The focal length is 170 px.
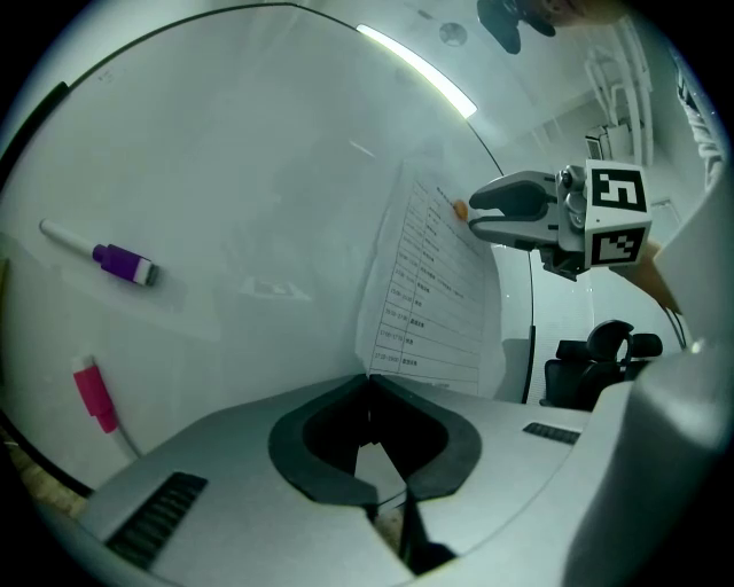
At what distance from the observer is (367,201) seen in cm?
13.7

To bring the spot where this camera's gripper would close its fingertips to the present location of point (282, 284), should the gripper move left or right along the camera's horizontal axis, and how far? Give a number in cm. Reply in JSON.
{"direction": "left", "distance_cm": 6.0}

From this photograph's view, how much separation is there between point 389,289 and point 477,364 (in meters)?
0.194

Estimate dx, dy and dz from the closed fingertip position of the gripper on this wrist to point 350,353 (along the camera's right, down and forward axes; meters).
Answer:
(-0.020, -0.009, 0.009)

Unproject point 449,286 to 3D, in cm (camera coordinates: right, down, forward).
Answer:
(9.2, -0.7, 18.5)

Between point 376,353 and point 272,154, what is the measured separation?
0.171 meters

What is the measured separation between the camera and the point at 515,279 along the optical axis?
0.380 m

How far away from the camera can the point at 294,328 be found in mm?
102

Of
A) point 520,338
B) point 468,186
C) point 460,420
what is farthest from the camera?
point 520,338

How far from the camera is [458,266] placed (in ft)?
0.652

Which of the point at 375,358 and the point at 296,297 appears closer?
the point at 296,297

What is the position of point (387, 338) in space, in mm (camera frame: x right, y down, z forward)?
(16, 37, 135)

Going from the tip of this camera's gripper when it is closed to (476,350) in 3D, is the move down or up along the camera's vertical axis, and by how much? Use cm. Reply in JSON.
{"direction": "down", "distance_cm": 2.9}

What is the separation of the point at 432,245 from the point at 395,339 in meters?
0.107

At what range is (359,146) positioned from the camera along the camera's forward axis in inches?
5.45

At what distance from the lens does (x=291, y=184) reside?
0.106m

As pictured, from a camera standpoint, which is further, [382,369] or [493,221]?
[493,221]

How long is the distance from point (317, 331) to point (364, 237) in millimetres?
79

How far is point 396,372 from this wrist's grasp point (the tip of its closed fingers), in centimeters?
3.4

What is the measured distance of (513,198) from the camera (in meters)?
0.165

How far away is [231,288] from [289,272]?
36 mm

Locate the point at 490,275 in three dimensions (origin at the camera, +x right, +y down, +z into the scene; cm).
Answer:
(21.0, -2.8, 25.9)

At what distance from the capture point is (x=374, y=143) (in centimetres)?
14.8

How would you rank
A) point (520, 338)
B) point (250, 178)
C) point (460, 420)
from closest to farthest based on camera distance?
1. point (460, 420)
2. point (250, 178)
3. point (520, 338)

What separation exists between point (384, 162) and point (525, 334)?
63.0cm

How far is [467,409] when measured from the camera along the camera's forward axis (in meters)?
0.055
